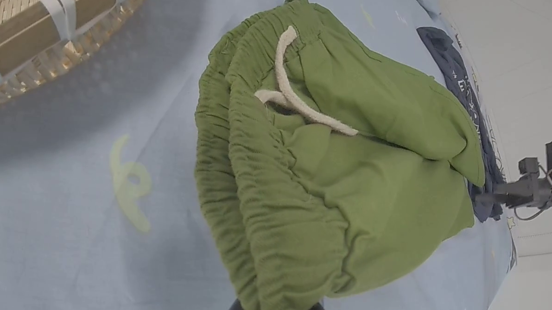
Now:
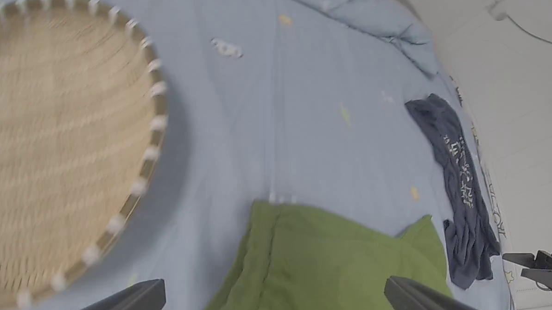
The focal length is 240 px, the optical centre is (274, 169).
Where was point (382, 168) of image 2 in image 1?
hidden
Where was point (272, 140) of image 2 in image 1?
hidden
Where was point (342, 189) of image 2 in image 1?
hidden
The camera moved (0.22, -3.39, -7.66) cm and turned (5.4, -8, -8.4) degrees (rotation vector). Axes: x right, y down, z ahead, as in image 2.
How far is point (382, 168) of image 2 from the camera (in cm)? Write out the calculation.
Same point in image 1: hidden, so can't triangulate
Depth ≈ 32.6 cm
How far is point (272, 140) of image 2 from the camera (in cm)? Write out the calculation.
Same point in image 1: hidden, so can't triangulate
Depth ≈ 25.4 cm
